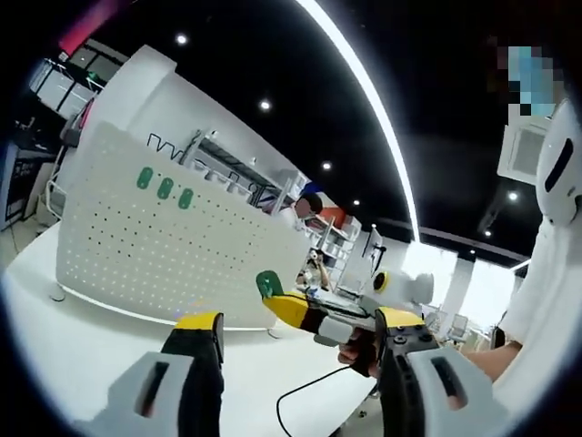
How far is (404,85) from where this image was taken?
1.46m

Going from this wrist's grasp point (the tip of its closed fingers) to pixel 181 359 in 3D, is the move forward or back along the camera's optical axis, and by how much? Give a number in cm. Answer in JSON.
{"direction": "back", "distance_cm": 7.1}

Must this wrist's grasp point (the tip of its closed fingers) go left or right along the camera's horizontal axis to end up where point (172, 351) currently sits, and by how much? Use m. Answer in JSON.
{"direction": "left", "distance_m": 0.051}

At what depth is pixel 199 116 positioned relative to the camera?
2268mm

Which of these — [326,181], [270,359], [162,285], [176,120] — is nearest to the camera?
[162,285]

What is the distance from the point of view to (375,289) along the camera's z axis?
0.673ft

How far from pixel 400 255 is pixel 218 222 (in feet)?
19.84

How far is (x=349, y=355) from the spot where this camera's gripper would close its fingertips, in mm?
145

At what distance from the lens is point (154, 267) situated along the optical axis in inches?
12.91

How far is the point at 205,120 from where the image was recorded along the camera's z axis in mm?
2354

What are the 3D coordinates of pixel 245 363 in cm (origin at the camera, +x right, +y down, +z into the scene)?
(-12.3, 34.6, 37.0)

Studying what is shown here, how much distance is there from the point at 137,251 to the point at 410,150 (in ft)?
10.40

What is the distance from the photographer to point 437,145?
77.67 inches

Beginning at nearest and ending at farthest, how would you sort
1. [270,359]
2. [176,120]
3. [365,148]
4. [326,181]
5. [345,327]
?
1. [345,327]
2. [270,359]
3. [176,120]
4. [365,148]
5. [326,181]

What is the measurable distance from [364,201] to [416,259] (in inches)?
99.54

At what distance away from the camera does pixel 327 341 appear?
174 mm

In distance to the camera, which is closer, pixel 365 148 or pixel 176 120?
pixel 176 120

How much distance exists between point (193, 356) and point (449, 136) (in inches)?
112.85

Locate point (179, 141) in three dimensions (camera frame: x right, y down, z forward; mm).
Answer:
(-1630, -1139, 2161)

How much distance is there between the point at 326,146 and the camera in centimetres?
327.7

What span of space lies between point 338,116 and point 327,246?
2814mm

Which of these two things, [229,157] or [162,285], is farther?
[229,157]

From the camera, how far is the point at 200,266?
0.41 m

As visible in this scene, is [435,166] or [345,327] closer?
[345,327]

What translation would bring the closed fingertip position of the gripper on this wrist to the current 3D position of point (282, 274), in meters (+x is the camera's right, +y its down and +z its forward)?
(-0.042, 0.116, 0.484)

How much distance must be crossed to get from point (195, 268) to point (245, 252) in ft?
0.46

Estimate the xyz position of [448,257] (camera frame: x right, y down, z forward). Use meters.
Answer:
(4.546, 1.016, 4.319)
